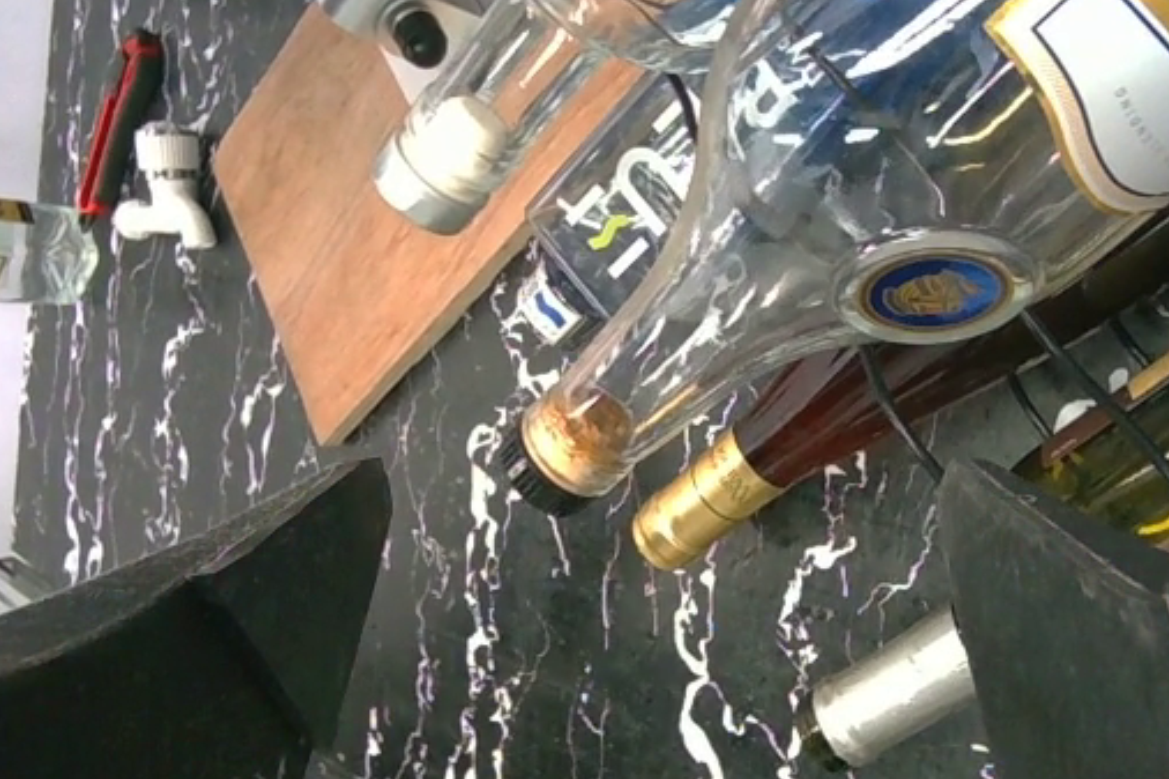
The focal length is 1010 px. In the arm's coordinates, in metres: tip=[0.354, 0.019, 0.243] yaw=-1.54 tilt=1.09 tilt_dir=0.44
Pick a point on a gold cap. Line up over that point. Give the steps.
Gold cap: pixel (717, 495)
Where the gripper would land: (1077, 444)
Offset right in the image ≈ -0.112 m
Offset up in the image ≈ -0.019 m
Image right, in the arm's axes = (cos(yaw), sin(yaw)) = (cos(-1.54), sin(-1.54)) = (0.031, -1.000)
Image up, in the arm's axes = (-sin(yaw), cos(yaw)) = (1.000, 0.031)
Move = offset right · image right + offset up · image up = -0.112 · (0.031, -1.000) + (-0.019) · (1.000, 0.031) = (-0.022, 0.111) m
New position = tip + move = (0.354, 0.019) + (-0.022, 0.111) = (0.332, 0.130) m
Distance to move = √((-0.022)² + 0.111²) = 0.113 m
Already lined up (within 0.02 m)? 0.113 ≥ 0.02, so no
